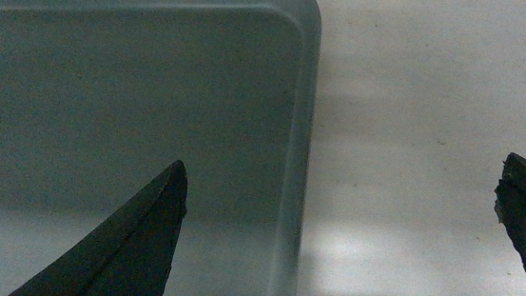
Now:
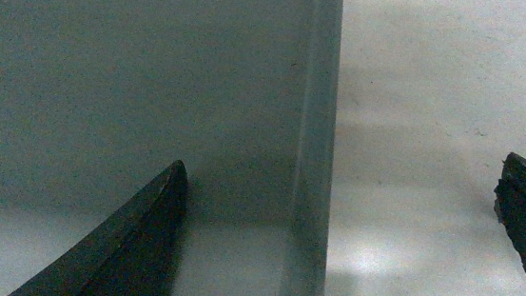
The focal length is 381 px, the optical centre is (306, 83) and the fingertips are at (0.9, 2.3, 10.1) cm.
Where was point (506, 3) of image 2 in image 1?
[470, 28]
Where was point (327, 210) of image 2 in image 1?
[303, 203]
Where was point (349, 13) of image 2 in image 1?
[333, 45]
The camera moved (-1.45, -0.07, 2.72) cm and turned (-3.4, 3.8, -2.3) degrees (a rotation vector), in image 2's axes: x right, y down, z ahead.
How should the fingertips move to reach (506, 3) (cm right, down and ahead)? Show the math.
Same point in image 1: (470, 28)
Lens distortion: small
Without the rotation = (470, 28) rotated by (3.4, -3.8, 2.3) degrees = (445, 12)
Disparity in x = 445 - 506 = -61 px
Pixels from centre = 445 - 306 = 139 px
Depth = (focal length * move right - pixels from centre * move ahead) / disparity = (381 * (-1.45) - 139 * 2.72) / (-61) = (-552.45 - 378.08) / (-61) = -930.53 / (-61) = 15.3 cm
Right of the camera = (x - centre x) * depth / focal length = (506 - 306) * 15.3 / 381 = 8.0 cm
Down from the camera = (y - centre y) * depth / focal length = (3 - 83) * 15.3 / 381 = -3.2 cm
Offset = (right, down, depth) - fingertips = (8.0, -3.2, 15.3) - (0.9, 2.3, 10.1) = (7.1, -5.5, 5.2) cm
Would closing now pinch that exact spot? no
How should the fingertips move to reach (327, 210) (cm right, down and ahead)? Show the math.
Same point in image 1: (303, 203)
Lens distortion: small
Without the rotation = (303, 203) rotated by (3.4, -3.8, 2.3) degrees = (274, 178)
Disparity in x = 274 - 327 = -53 px
Pixels from centre = 274 - 306 = -32 px
Depth = (focal length * move right - pixels from centre * move ahead) / disparity = (381 * (-1.45) - (-32) * 2.72) / (-53) = (-552.45 - (-87.04)) / (-53) = -465.41 / (-53) = 8.8 cm
Right of the camera = (x - centre x) * depth / focal length = (327 - 306) * 8.8 / 381 = 0.5 cm
Down from the camera = (y - centre y) * depth / focal length = (210 - 83) * 8.8 / 381 = 2.9 cm
Offset = (right, down, depth) - fingertips = (0.5, 2.9, 8.8) - (0.9, 2.3, 10.1) = (-0.4, 0.6, -1.3) cm
Would closing now pinch that exact spot? yes
